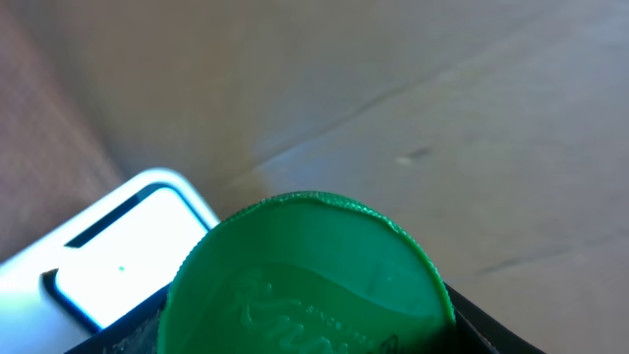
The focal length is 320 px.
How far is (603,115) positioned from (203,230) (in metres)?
0.244

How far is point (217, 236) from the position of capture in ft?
0.242

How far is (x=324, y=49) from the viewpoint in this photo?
20.8 cm

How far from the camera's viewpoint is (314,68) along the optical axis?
0.213 m

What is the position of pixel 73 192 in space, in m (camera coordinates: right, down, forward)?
(-0.174, 0.012, 0.231)

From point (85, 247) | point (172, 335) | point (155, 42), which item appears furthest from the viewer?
point (155, 42)

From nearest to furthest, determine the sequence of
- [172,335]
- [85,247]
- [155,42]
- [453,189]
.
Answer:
1. [172,335]
2. [85,247]
3. [453,189]
4. [155,42]

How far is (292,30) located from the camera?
210 mm

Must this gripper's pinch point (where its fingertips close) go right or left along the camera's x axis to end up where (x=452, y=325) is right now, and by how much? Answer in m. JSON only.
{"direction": "right", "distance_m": 0.031}

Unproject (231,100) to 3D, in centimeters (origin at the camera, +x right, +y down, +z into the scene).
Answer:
(-5.9, -5.5, 23.5)

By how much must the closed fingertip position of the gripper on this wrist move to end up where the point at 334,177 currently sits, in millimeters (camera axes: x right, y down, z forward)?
(17, -33, 134)

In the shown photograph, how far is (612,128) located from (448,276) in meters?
0.131

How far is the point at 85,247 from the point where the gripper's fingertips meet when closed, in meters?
0.126

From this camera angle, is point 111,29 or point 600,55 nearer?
point 600,55

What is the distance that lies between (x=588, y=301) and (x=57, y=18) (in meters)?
0.443

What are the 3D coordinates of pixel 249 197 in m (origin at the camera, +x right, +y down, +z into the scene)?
(-0.049, 0.017, 0.251)

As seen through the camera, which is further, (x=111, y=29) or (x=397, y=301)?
(x=111, y=29)

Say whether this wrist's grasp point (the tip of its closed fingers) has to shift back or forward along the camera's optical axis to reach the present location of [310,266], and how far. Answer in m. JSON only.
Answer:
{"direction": "back", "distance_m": 0.022}

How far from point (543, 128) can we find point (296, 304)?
18.9cm

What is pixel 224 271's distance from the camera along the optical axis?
0.072 metres

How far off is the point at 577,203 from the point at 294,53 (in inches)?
7.88

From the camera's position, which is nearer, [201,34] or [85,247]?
[85,247]

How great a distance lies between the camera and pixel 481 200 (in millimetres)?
206

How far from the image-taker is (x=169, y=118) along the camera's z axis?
9.97 inches

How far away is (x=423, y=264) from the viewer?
0.076 m

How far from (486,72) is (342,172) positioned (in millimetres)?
108

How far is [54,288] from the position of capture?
5.60 inches
